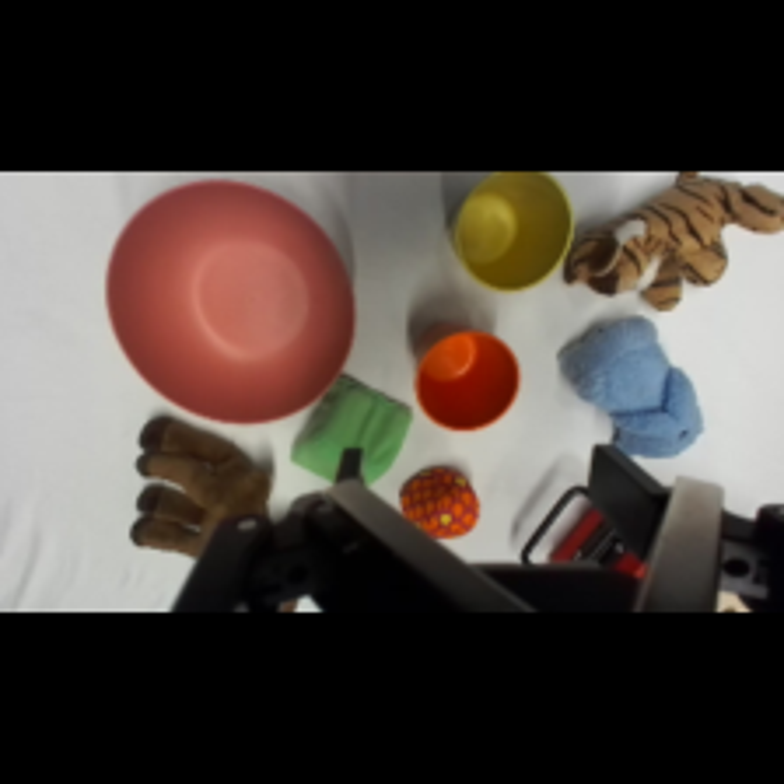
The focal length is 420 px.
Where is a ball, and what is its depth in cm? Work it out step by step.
Position in the image: (439, 502)
Endpoints: (400, 502), (477, 502)
Span in the image = 477 - 400 = 77 px
True span ≈ 7.5 cm
Distance from the camera = focal length × true span / span in the image = 420 × 7.5 / 77 = 40.9 cm
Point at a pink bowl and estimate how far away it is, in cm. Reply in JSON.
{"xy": [229, 299], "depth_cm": 36.0}
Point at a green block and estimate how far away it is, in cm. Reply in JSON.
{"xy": [351, 432], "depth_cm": 37.2}
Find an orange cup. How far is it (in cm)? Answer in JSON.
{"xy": [467, 379], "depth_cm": 38.8}
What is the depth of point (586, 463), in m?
0.446
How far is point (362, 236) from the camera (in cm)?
35.3
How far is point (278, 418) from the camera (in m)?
0.336
